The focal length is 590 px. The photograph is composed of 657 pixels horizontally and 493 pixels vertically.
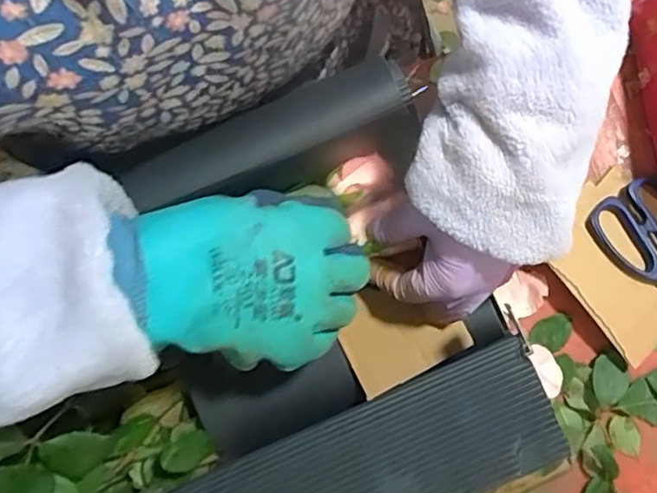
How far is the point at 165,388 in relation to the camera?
1.453 feet

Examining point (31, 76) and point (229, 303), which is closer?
point (31, 76)

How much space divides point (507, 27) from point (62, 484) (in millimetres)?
356

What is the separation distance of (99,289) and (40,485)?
0.509 feet

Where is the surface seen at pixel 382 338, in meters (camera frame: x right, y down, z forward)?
(0.039, 0.062, 0.409)

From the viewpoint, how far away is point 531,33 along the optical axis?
274 mm

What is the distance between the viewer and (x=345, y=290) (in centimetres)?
33.9

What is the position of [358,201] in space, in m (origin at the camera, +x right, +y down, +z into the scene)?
(0.022, -0.030, 0.397)

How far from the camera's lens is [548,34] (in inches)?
10.60

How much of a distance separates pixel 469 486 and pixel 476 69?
0.21 m

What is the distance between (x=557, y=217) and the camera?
0.30 metres

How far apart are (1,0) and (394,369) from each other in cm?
28.9

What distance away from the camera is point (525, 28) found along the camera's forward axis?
276 mm

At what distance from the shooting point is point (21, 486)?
0.38 meters

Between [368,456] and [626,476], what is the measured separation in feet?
0.86

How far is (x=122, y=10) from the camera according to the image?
238mm

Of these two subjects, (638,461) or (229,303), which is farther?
(638,461)

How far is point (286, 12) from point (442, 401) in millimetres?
214

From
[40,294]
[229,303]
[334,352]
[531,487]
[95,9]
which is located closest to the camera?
[95,9]

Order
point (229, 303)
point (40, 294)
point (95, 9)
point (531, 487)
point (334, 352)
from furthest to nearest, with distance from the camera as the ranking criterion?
point (531, 487)
point (334, 352)
point (229, 303)
point (40, 294)
point (95, 9)

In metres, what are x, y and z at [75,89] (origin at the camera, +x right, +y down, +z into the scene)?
(-0.097, -0.063, 0.264)

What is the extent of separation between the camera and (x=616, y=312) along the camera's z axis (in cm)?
43.5
